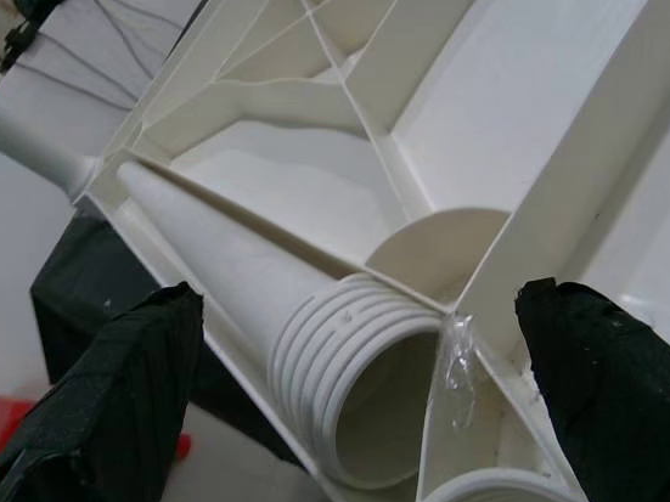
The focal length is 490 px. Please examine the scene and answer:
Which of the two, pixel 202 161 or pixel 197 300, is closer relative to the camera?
pixel 197 300

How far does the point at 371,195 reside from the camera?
0.622 feet

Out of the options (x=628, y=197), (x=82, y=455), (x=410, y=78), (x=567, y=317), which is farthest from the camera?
(x=410, y=78)

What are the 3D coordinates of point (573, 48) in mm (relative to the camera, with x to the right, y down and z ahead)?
(81, -69, 170)

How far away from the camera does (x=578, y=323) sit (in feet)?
0.272

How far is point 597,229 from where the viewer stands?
0.141 metres

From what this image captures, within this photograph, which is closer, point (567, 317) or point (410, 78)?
point (567, 317)

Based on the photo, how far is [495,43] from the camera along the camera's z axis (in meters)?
0.197

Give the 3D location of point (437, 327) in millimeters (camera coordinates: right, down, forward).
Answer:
(24, 18, 118)

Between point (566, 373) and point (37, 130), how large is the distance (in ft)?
1.590

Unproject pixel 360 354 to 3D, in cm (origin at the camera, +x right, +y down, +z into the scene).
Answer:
(0.6, 2.4, 11.3)

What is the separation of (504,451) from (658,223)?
0.073 meters

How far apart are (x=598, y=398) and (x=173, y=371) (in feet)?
0.227

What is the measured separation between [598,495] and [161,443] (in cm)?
6.9

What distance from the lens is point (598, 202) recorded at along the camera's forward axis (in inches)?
5.61

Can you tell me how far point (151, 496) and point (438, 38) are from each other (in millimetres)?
208

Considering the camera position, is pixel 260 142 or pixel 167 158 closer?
pixel 260 142

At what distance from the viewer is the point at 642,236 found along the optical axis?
0.134 m

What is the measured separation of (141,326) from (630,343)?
0.250ft

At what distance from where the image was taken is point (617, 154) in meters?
0.142

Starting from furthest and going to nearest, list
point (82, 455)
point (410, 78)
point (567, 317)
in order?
point (410, 78) > point (567, 317) > point (82, 455)

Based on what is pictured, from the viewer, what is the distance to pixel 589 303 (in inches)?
3.41

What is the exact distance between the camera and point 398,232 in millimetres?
145
